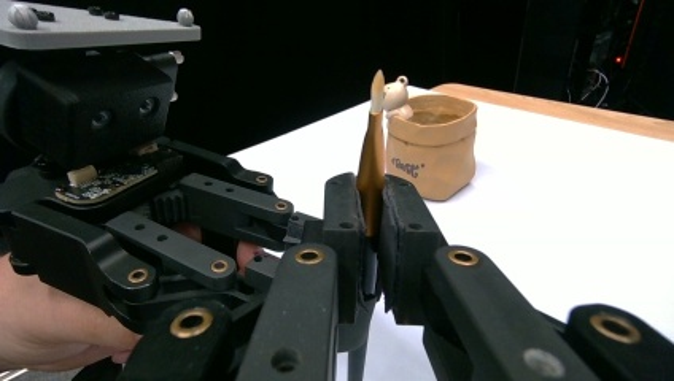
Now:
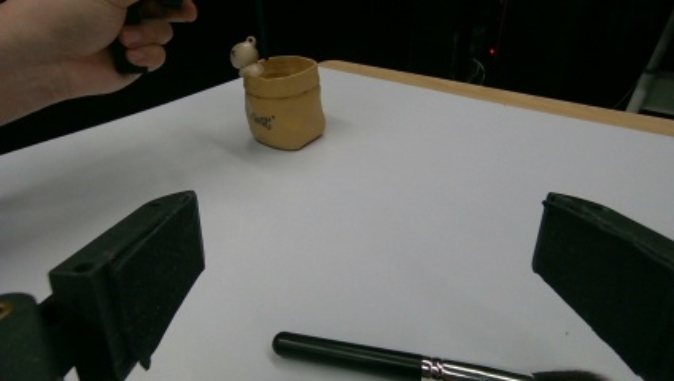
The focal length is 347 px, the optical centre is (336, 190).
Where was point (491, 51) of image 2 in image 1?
[618, 60]
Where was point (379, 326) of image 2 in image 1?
out of view
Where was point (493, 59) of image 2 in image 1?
[619, 69]
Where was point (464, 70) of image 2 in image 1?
[581, 82]
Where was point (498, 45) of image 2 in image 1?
[627, 52]
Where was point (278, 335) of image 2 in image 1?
out of view
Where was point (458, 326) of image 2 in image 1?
out of view
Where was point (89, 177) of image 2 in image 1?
hidden
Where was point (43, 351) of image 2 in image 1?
on the gripper
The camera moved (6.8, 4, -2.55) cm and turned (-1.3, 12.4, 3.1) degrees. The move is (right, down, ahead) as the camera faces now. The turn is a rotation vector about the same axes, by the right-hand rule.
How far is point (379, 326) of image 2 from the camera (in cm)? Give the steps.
Match in image 1: out of view, so can't triangulate
Estimated depth ≈ 18.4 cm
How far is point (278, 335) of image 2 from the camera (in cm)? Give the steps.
Match in image 1: out of view, so can't triangulate
Estimated depth ≈ 17.4 cm
